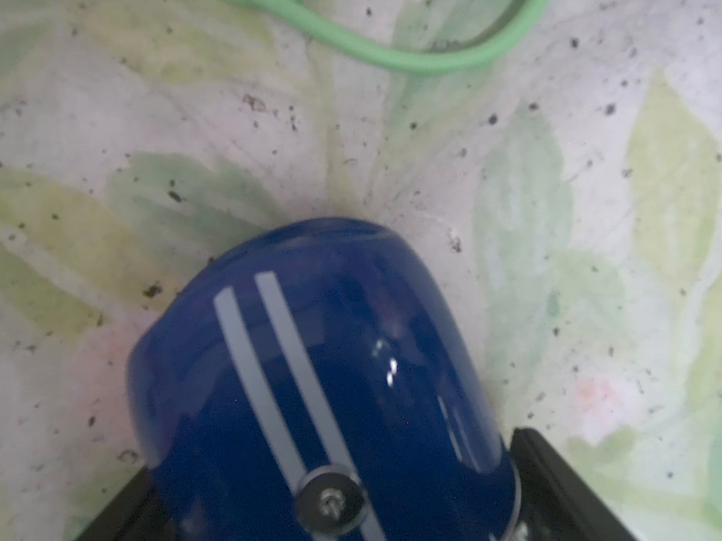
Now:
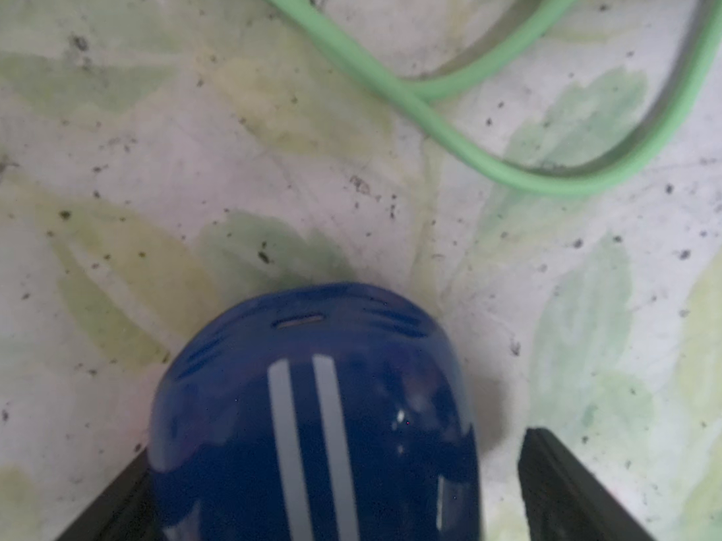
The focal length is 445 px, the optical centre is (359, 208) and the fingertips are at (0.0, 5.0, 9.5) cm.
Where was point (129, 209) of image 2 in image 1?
[33, 172]
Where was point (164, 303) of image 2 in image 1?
[86, 262]
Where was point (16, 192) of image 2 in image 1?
out of view
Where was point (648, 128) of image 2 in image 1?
out of view
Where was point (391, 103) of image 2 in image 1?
[265, 11]
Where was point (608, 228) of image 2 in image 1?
[520, 97]
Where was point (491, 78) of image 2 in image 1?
out of view
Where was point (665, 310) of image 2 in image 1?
[605, 173]
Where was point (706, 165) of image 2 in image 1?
[607, 10]
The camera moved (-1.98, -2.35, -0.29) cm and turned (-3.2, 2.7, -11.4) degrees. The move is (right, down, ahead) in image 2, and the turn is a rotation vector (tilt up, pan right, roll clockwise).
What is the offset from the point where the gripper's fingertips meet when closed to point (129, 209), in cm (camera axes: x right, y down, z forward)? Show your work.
In image 1: (33, 172)
Lens distortion: small
Corrected for the turn = (33, 172) rotated by (3.2, -2.7, 11.4) degrees = (13, 76)
Disparity in y = 76 − 209 = -133 px
Pixels from centre = 76 − 208 = -132 px
Depth = (focal length × move down − pixels from centre × move ahead) / disparity = (445 × (-2.35) − (-132) × (-0.29)) / (-133) = (-1045.75 − 38.28) / (-133) = -1084.03 / (-133) = 8.2 cm
Right of the camera = (x − centre x) × depth / focal length = (129 − 359) × 8.2 / 445 = -4.2 cm
Down from the camera = (y − centre y) × depth / focal length = (209 − 208) × 8.2 / 445 = 0.0 cm
Offset = (right, down, depth) − fingertips = (-4.2, 0.0, 8.2) − (0.0, 5.0, 9.5) = (-4.2, -5.0, -1.3) cm
Is that point where the fingertips would close? no
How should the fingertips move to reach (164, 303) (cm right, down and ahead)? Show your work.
In image 1: (86, 262)
Lens distortion: small
Corrected for the turn = (86, 262) rotated by (3.2, -2.7, 11.4) degrees = (54, 180)
Disparity in y = 180 − 303 = -123 px
Pixels from centre = 180 − 208 = -28 px
Depth = (focal length × move down − pixels from centre × move ahead) / disparity = (445 × (-2.35) − (-28) × (-0.29)) / (-123) = (-1045.75 − 8.12) / (-123) = -1053.87 / (-123) = 8.6 cm
Right of the camera = (x − centre x) × depth / focal length = (164 − 359) × 8.6 / 445 = -3.8 cm
Down from the camera = (y − centre y) × depth / focal length = (303 − 208) × 8.6 / 445 = 1.8 cm
Offset = (right, down, depth) − fingertips = (-3.8, 1.8, 8.6) − (0.0, 5.0, 9.5) = (-3.8, -3.2, -0.9) cm
Is that point where the fingertips would close? no
